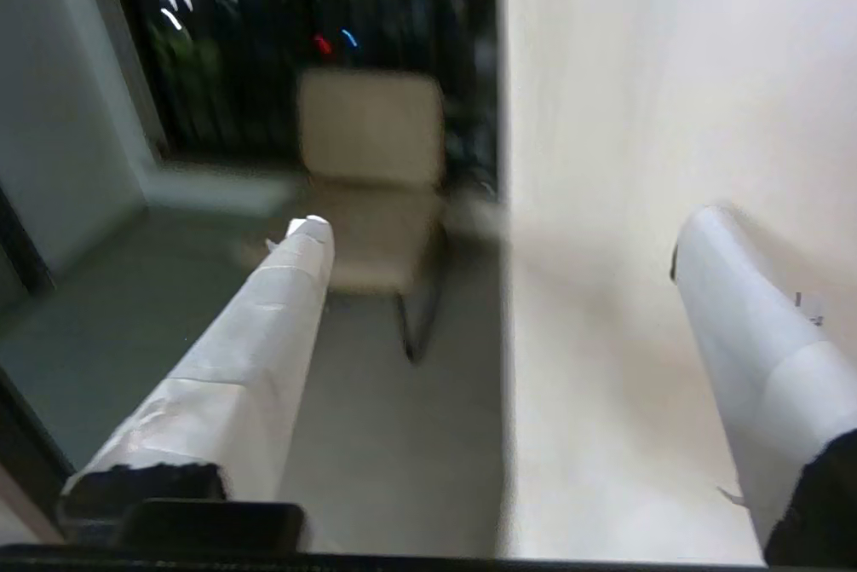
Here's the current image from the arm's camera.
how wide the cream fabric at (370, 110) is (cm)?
55.1 cm
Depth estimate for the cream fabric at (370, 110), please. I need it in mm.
1996 mm
